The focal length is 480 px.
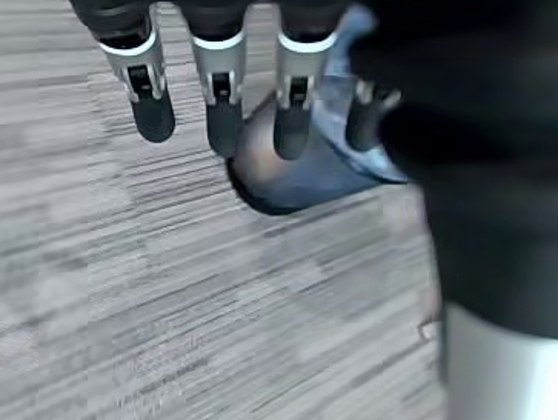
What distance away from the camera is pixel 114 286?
1.956 feet

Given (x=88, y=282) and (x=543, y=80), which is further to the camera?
(x=88, y=282)

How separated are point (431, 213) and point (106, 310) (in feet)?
1.852

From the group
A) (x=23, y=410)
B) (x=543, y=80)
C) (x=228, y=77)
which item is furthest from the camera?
(x=23, y=410)

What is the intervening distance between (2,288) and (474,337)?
572mm

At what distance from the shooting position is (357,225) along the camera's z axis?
31.65 inches

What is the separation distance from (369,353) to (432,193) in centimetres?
72.3

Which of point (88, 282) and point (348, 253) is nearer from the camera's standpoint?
point (88, 282)

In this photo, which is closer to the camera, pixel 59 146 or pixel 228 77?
pixel 228 77

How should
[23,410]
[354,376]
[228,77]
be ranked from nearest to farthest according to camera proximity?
[228,77] < [23,410] < [354,376]

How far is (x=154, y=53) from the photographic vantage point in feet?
0.494

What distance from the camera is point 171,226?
2.119 feet

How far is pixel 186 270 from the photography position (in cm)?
64.3

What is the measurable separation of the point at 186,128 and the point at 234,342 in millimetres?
306

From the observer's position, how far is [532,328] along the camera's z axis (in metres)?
0.081

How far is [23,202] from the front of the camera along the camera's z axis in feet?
1.867

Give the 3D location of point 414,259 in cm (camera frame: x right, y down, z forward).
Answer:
(24.4, 8.9, 85.3)

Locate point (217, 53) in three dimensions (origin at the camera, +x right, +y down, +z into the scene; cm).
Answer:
(-2.0, -5.1, 15.8)

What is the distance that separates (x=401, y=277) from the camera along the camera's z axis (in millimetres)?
828

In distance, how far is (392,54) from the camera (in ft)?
0.253

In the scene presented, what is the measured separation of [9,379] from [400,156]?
0.575 metres

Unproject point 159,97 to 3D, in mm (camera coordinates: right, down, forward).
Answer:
(-42, -39, 171)

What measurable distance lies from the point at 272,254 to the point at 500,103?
2.137ft
